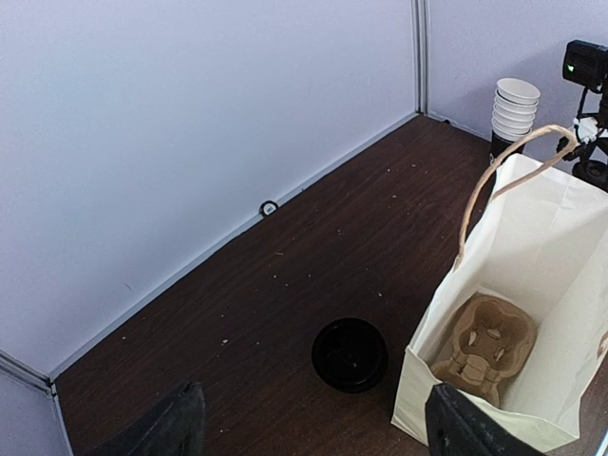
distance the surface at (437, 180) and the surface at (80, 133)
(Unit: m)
0.654 m
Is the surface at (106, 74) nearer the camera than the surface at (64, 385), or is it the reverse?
The surface at (106, 74)
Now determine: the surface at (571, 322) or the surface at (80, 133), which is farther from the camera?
The surface at (80, 133)
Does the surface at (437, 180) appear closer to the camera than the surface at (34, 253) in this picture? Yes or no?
No
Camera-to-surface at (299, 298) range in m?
0.501 m
